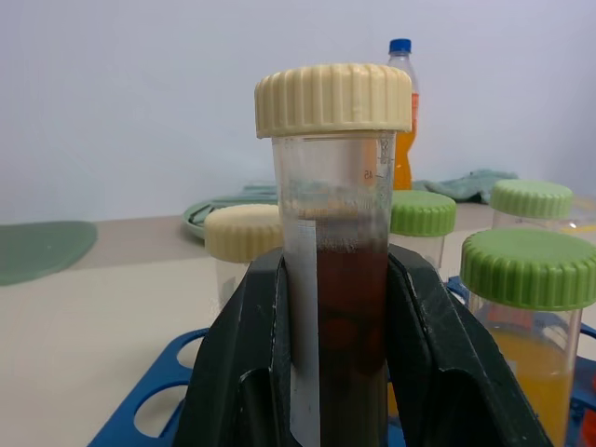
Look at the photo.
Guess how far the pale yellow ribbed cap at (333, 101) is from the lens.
0.066 m.

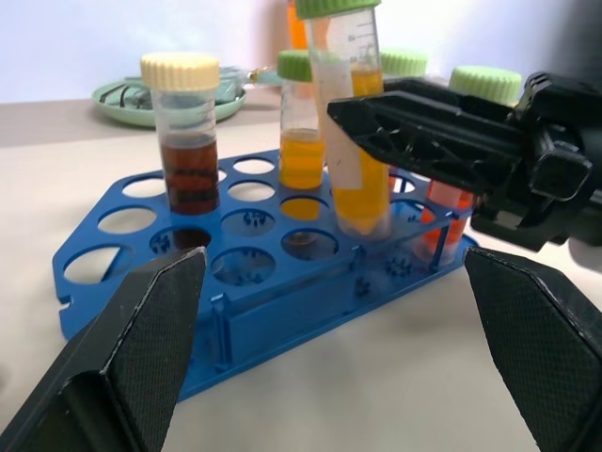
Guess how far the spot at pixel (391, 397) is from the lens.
0.161 m.

